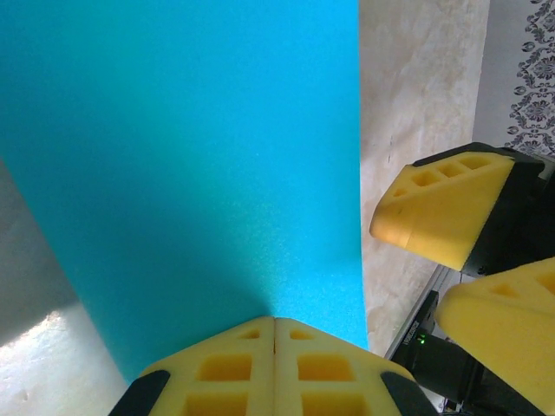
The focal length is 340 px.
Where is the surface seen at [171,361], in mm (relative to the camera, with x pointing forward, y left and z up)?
(68, 20, -30)

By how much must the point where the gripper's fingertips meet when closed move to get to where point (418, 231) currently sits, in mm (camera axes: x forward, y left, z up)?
(56, -64, 25)

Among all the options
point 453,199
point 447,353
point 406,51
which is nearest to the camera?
point 453,199

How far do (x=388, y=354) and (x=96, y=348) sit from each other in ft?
1.15

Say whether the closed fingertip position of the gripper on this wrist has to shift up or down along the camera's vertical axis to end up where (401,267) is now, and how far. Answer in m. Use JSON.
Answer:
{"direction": "down", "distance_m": 0.023}

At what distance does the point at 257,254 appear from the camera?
0.09 metres

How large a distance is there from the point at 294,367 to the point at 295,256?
35 millimetres

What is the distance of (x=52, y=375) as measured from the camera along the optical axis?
0.10m

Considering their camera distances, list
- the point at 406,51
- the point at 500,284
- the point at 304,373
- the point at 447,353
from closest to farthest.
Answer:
the point at 304,373 < the point at 500,284 < the point at 406,51 < the point at 447,353

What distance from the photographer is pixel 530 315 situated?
0.281 ft

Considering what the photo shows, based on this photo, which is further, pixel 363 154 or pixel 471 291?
pixel 363 154

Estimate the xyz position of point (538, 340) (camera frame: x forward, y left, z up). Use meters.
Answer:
(0.086, -0.068, -0.033)

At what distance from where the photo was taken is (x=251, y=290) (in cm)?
9.2

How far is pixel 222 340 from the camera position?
0.255 ft

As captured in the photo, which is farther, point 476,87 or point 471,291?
point 476,87

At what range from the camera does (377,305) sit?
30.8 cm

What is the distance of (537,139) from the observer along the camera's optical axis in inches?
20.26

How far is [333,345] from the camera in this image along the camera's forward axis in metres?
0.07

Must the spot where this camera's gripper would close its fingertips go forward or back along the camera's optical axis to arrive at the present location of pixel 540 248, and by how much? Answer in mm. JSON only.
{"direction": "forward", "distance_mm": 57}

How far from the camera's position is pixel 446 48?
12.86 inches

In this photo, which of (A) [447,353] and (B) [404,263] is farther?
(A) [447,353]

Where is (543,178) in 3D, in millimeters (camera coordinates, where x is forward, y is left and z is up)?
(153, -123, 15)

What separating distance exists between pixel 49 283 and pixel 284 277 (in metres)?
0.06

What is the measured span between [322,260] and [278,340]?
0.105 feet

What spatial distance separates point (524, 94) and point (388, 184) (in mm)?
397

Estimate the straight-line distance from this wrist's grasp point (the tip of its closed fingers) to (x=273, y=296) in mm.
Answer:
10

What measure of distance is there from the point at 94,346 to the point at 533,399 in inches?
5.01
